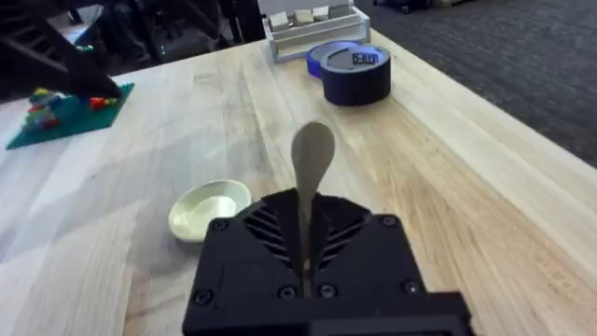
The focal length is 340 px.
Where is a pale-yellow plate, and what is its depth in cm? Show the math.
Location: (207, 207)
Opposite edges: (173, 233), (238, 182)
Span in the image = √((238 − 173)² + (233 − 182)²) = 83 px
Physical span ≈ 7.7 cm
Distance from the camera = focal length × physical span / span in the image = 340 × 7.7 / 83 = 31.5 cm
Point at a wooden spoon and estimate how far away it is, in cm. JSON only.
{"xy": [311, 166], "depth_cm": 17.4}
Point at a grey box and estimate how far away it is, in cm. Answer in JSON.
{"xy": [314, 27], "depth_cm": 61.7}
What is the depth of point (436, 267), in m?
0.247
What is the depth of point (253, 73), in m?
0.599
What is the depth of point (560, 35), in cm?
247.0
